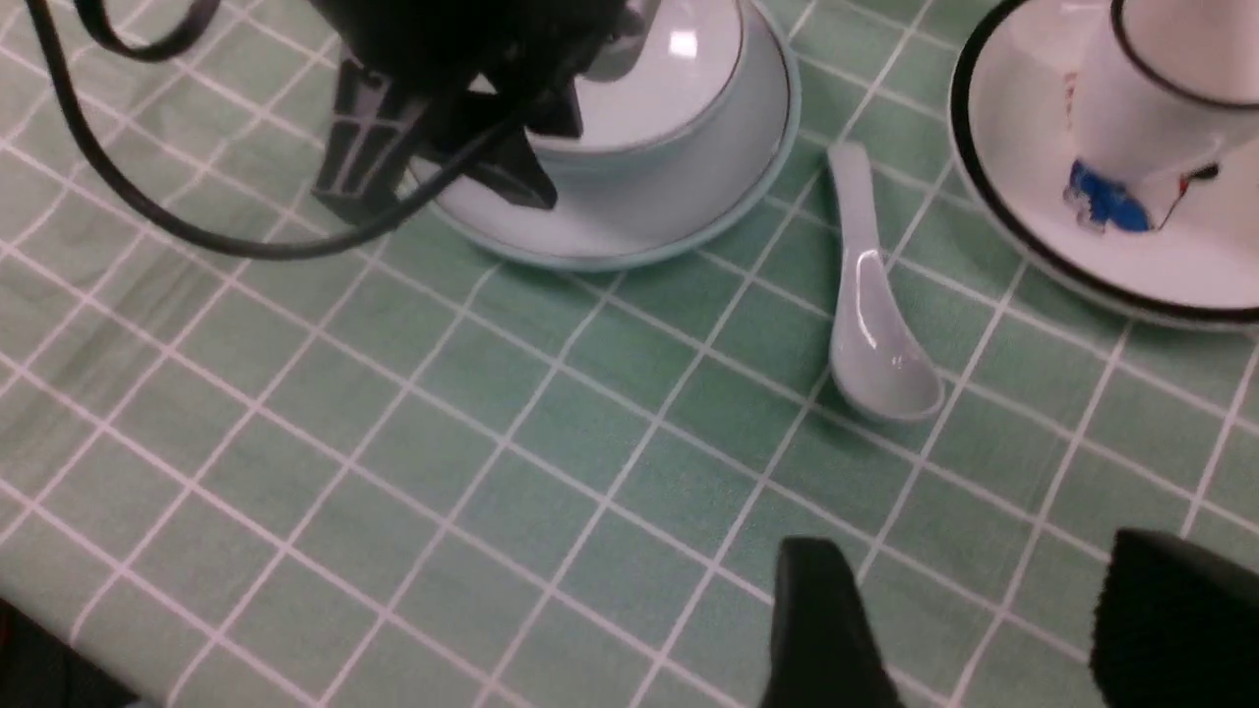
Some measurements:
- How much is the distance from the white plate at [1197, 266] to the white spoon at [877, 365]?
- They're about 144 millimeters apart.
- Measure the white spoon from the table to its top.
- It's 17 millimeters tall.
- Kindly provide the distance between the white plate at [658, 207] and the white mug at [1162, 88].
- It's about 189 millimeters.
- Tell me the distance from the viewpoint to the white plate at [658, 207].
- Its depth is about 378 millimeters.
